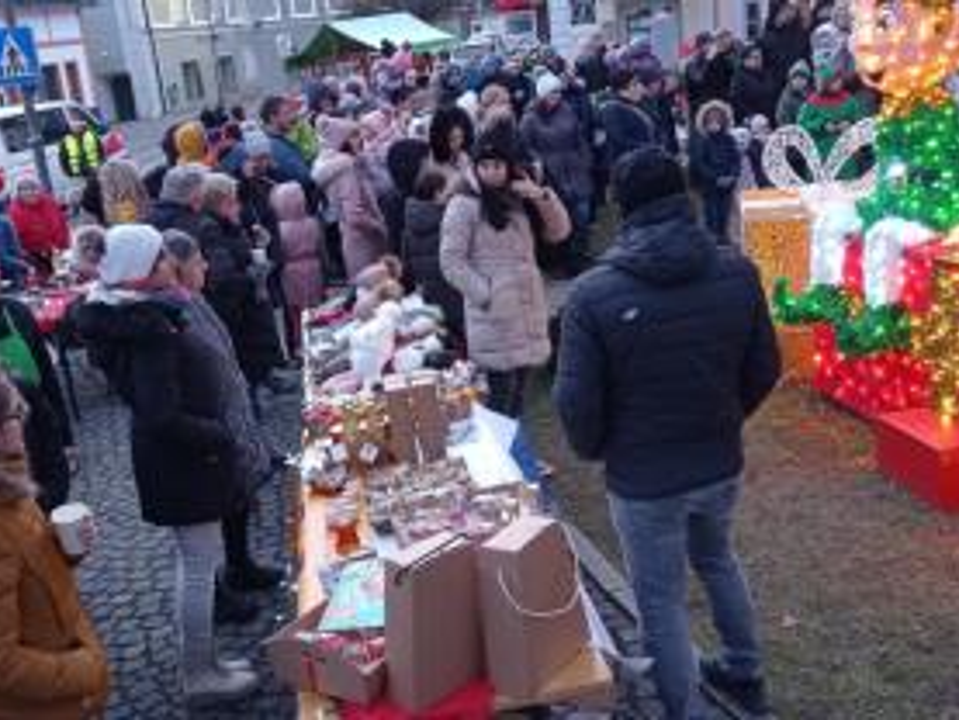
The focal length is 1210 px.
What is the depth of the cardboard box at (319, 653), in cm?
333.6
